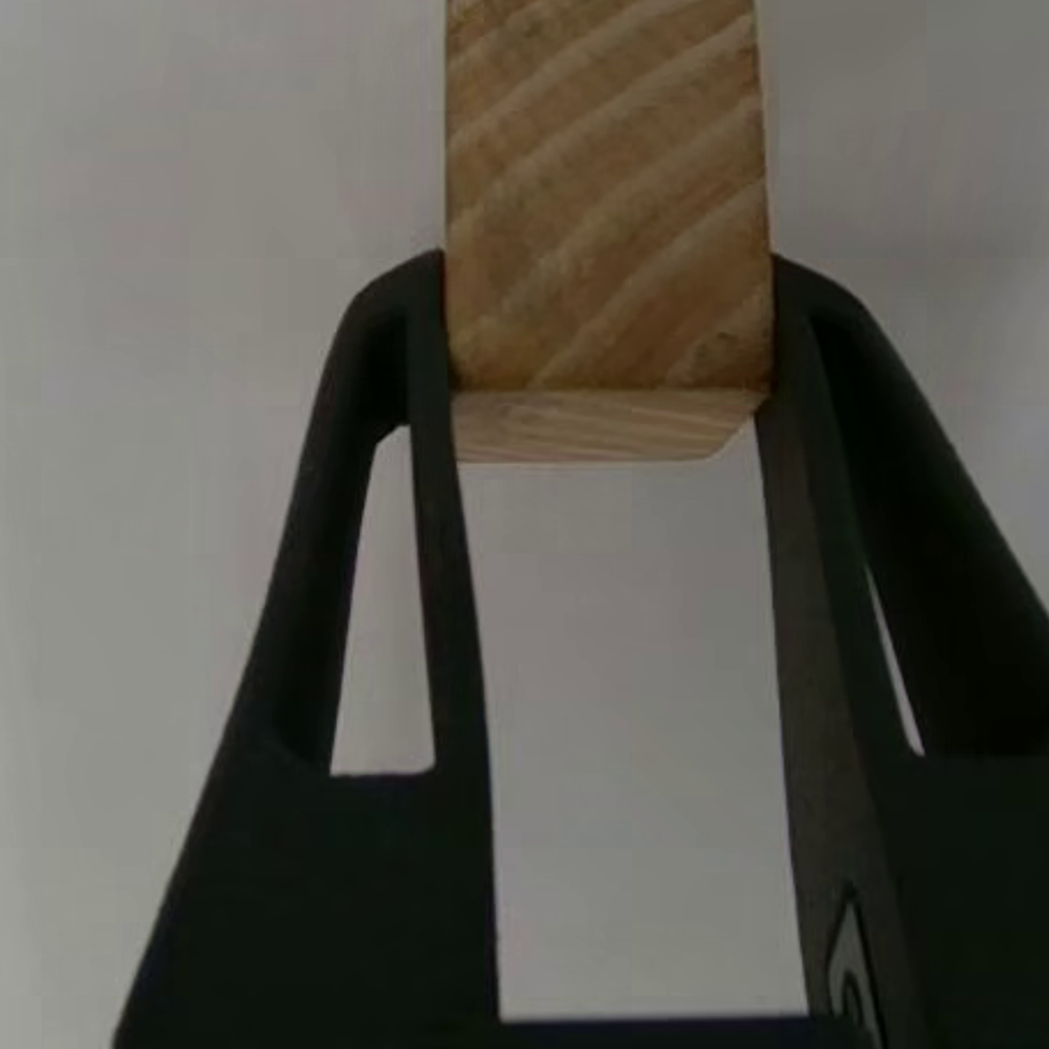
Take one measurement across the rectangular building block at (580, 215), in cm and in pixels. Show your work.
Physical size ~ 2.4 cm
Endpoints: (446, 215), (768, 215)
Size in the image = 768 - 446 = 322 px
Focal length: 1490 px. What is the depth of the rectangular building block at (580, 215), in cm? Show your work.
Depth = focal length * physical size / size in the image = 1490 * 2.4 / 322 = 11.1 cm
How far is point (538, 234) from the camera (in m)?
0.113
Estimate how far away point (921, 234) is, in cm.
14.9
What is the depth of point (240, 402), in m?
0.168
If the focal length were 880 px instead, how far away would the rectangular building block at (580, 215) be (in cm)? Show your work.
Depth = focal length * physical size / size in the image = 880 * 2.4 / 322 = 6.6 cm
